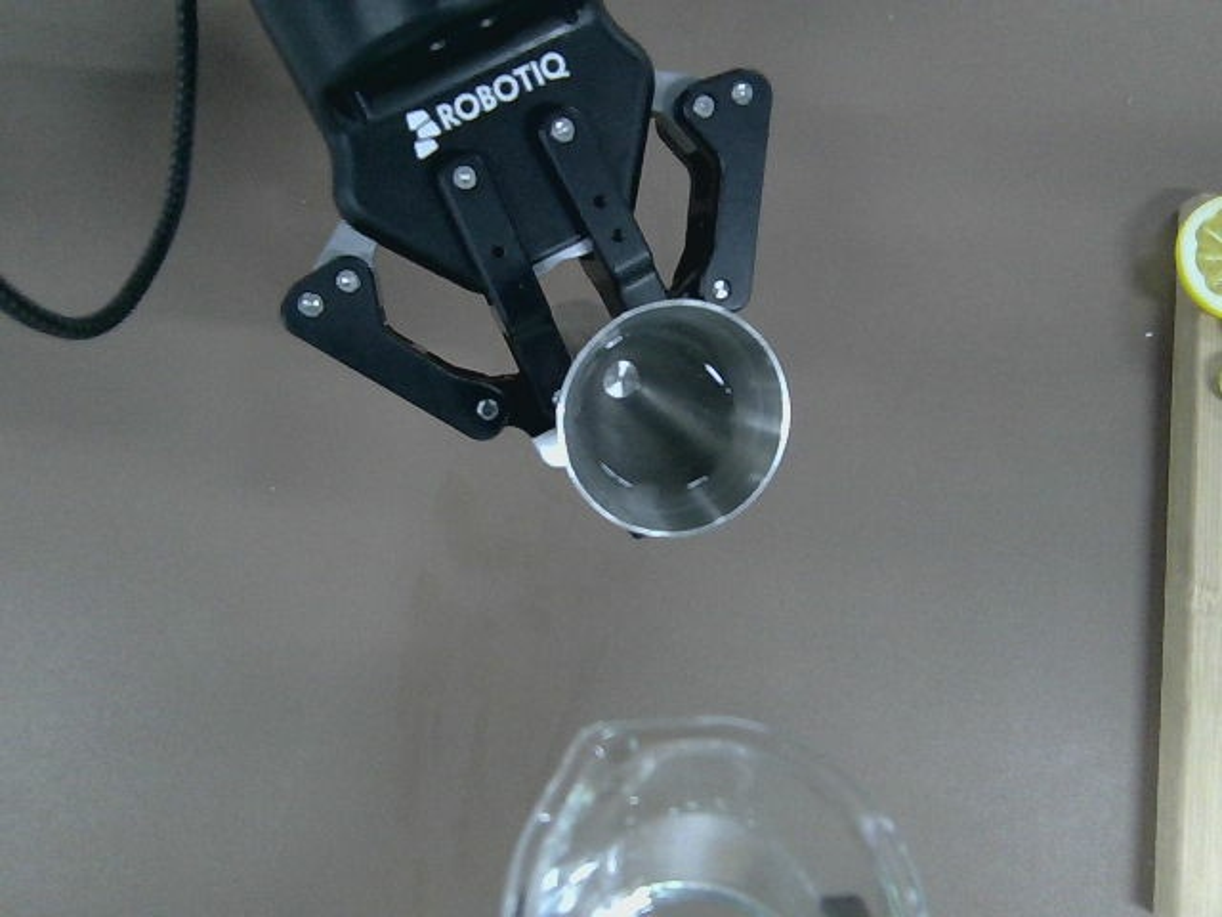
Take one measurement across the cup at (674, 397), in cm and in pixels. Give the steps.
Real size ≈ 4.9 cm
Opposite edges: (674, 300), (674, 537)
Size in pixels = 537 - 300 = 237 px
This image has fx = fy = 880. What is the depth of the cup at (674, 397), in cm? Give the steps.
Distance = focal length × real size / size in pixels = 880 × 4.9 / 237 = 18.2 cm
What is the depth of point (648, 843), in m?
0.383
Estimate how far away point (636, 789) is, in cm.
38.6
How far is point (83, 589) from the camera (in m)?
0.380
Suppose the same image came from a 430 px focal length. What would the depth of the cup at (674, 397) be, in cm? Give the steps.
Distance = focal length × real size / size in pixels = 430 × 4.9 / 237 = 8.9 cm
